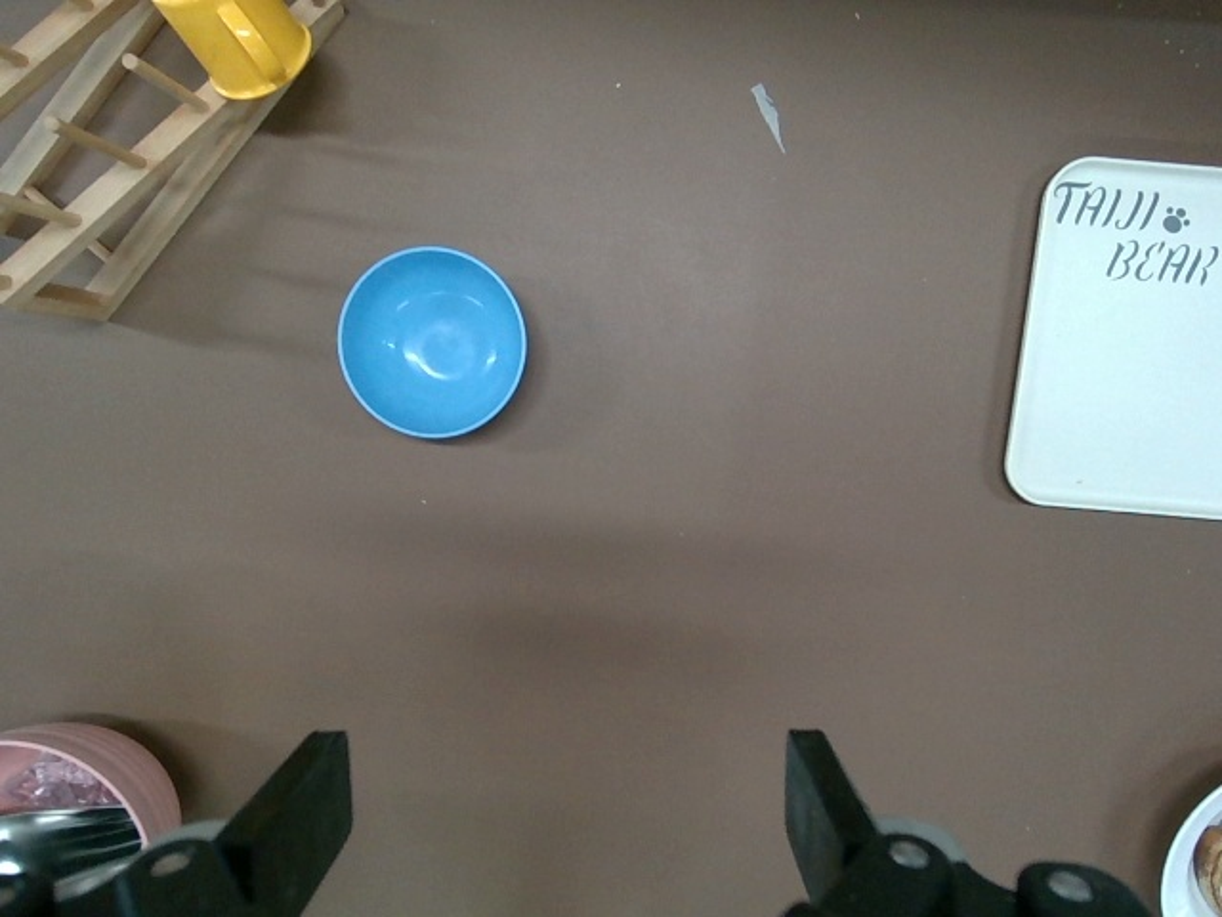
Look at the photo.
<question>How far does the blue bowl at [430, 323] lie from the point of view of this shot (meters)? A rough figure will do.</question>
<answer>Around 0.56m</answer>
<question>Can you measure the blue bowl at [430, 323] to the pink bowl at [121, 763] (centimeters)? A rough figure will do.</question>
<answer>Around 41cm</answer>
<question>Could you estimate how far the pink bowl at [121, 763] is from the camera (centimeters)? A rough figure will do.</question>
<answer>Around 55cm</answer>
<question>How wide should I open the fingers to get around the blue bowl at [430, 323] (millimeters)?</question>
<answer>Around 135mm</answer>
